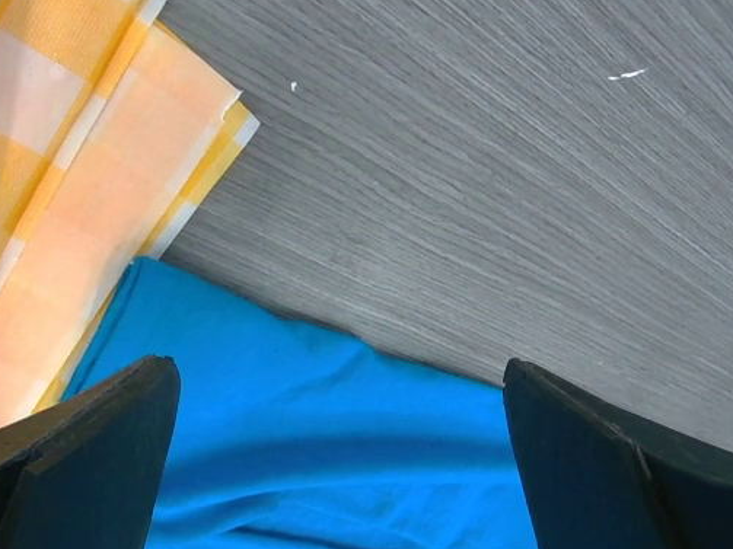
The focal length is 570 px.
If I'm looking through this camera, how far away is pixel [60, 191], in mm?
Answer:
approximately 177 millimeters
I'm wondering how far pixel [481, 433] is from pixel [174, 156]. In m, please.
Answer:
approximately 0.19 meters
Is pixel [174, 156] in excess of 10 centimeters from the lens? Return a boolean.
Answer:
true
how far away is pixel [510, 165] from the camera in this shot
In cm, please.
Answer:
approximately 25 centimeters
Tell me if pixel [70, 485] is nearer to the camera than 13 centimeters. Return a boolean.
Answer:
true
